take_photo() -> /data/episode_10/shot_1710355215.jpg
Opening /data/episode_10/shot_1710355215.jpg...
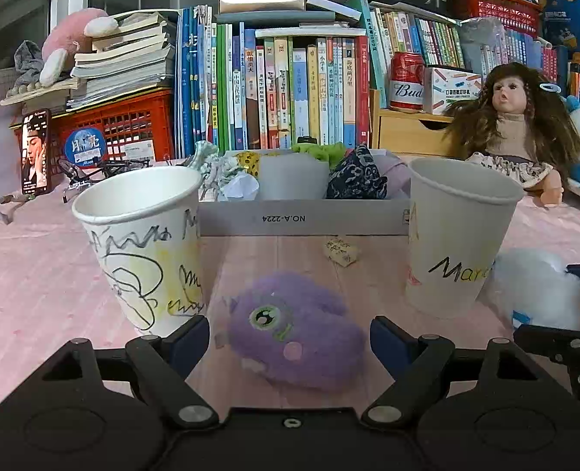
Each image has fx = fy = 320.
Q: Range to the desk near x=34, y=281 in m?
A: 0.225
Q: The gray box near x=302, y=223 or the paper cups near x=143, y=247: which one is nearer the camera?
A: paper cups
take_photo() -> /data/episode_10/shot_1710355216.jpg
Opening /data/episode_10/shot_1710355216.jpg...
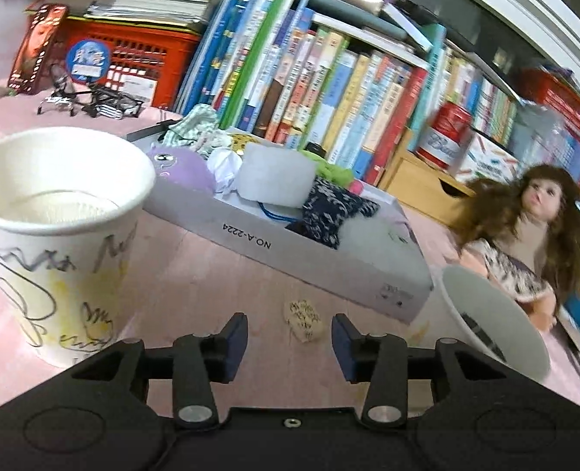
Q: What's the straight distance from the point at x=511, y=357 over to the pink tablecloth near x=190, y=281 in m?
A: 0.193
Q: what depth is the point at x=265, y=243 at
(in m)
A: 0.231
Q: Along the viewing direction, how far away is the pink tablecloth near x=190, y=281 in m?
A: 0.196
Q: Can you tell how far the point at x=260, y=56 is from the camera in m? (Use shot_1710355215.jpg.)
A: 0.518
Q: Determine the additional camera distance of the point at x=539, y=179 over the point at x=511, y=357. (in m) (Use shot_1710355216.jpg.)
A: 0.248
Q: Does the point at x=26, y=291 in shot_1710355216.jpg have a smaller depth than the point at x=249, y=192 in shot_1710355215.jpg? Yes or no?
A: yes
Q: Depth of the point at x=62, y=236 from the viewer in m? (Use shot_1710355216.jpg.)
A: 0.073
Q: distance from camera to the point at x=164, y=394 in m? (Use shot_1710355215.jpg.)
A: 0.064
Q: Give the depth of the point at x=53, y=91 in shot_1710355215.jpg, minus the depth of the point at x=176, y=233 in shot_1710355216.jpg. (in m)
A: 0.197
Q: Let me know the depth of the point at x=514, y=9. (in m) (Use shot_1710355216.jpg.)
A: 0.467
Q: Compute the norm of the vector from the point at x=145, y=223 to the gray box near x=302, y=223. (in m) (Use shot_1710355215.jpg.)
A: 0.168
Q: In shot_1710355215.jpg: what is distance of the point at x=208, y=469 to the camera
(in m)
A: 0.043
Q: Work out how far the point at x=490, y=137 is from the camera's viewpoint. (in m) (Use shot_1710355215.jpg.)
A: 0.430
